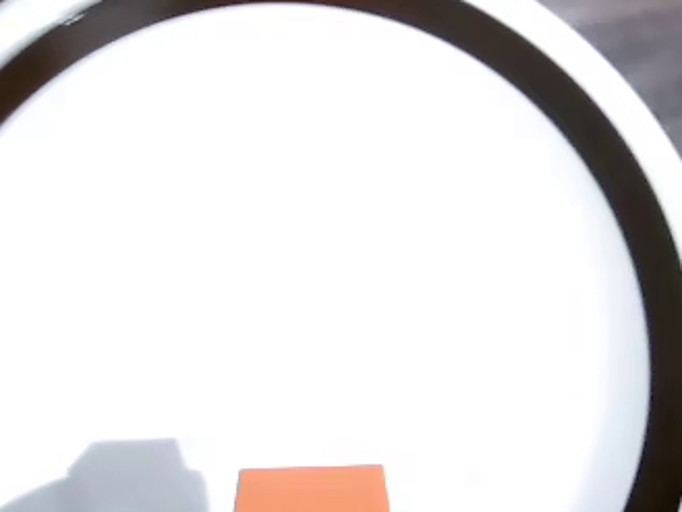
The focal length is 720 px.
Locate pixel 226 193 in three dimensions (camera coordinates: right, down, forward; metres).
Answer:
(-0.026, -0.014, 0.162)

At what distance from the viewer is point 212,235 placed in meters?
0.159

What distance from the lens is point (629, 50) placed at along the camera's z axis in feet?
0.629

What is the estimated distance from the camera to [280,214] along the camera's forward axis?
0.163 m

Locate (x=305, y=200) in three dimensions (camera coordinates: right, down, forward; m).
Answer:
(-0.008, -0.013, 0.164)

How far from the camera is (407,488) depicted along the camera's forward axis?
149mm

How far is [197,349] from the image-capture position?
0.498ft

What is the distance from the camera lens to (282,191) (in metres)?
0.164

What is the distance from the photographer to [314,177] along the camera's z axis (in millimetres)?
166

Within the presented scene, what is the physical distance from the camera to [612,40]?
0.192 metres

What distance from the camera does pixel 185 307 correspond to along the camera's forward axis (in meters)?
0.154
